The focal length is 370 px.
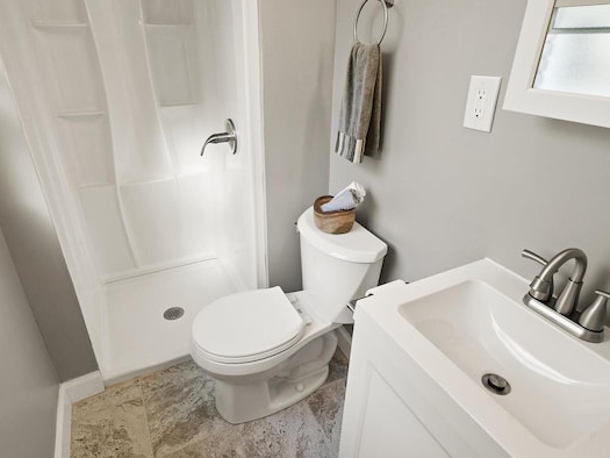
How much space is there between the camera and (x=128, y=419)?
1519 millimetres

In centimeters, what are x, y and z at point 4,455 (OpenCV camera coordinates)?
(-72, 54, 87)

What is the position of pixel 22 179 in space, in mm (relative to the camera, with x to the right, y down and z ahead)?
(-864, -151, 1107)

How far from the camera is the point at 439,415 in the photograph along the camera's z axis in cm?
70

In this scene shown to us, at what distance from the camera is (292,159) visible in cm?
153

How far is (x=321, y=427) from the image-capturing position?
5.00ft

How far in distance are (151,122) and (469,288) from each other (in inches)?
70.5

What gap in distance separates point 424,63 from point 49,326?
1.57 m

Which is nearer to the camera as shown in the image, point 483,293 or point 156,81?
point 483,293

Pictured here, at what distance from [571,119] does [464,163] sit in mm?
342

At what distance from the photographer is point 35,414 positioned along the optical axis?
1.16 meters

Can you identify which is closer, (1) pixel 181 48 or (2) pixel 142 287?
(1) pixel 181 48

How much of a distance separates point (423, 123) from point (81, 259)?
1683mm

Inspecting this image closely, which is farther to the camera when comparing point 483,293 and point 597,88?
point 483,293

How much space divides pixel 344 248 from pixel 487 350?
0.56m

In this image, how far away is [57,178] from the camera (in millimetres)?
1654

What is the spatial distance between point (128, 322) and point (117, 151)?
3.04 feet

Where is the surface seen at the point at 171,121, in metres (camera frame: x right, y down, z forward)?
(-0.74, -0.60, 2.04)

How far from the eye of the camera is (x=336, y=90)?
4.84 feet

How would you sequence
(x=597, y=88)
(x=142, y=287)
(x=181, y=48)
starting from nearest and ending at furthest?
(x=597, y=88) → (x=181, y=48) → (x=142, y=287)

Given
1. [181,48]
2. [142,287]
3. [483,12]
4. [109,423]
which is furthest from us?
[142,287]

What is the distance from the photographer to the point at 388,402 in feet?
2.79

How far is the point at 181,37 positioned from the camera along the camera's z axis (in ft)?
6.15
